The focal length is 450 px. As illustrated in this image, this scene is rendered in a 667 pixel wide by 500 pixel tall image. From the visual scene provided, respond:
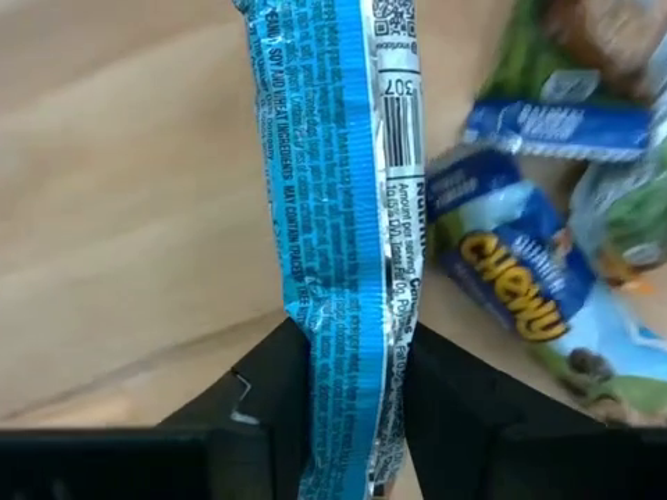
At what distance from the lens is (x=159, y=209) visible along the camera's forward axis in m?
0.129

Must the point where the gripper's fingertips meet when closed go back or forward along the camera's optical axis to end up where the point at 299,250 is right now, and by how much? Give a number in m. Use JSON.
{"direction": "back", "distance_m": 0.025}

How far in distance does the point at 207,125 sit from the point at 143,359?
7.4cm

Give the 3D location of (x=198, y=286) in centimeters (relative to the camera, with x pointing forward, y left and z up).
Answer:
(13.4, 4.1, -1.1)

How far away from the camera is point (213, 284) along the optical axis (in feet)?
0.439

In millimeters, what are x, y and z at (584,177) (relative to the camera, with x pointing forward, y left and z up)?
(124, -67, 20)

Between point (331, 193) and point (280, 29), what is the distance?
0.030 metres

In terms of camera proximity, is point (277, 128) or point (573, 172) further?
point (573, 172)

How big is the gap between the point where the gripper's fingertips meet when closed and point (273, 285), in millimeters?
35

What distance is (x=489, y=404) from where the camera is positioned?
0.211 feet

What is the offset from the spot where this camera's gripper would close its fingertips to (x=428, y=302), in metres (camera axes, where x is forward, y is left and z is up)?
(0.028, -0.024, 0.004)

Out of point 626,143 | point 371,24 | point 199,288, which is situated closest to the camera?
point 371,24

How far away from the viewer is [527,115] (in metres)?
0.119

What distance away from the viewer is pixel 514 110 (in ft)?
0.394

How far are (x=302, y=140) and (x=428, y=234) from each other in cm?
5.6

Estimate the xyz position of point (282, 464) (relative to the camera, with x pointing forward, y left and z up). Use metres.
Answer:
(0.065, 0.008, -0.032)

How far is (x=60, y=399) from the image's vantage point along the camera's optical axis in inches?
5.46

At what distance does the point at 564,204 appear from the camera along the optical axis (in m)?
0.132

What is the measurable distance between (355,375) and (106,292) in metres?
0.089

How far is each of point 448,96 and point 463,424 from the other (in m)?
0.092

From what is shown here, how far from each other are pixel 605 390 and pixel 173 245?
0.410 feet

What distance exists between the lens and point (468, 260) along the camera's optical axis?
0.380ft

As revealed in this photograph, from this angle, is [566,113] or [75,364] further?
[75,364]

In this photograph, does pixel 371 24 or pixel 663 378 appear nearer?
pixel 371 24

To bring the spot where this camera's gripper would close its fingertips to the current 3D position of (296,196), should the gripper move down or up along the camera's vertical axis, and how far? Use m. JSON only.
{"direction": "up", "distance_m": 0.030}

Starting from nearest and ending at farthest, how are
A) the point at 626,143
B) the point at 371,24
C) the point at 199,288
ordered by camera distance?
the point at 371,24 < the point at 626,143 < the point at 199,288

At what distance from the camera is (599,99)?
4.46 inches
